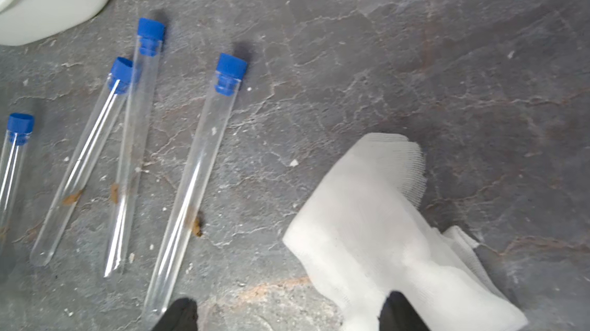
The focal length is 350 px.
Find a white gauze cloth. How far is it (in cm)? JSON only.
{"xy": [366, 247], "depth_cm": 14.8}
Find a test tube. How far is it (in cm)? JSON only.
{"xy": [105, 113], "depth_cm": 24.7}
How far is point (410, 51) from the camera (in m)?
0.167
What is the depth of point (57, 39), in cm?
27.1
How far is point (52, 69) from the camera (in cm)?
27.2
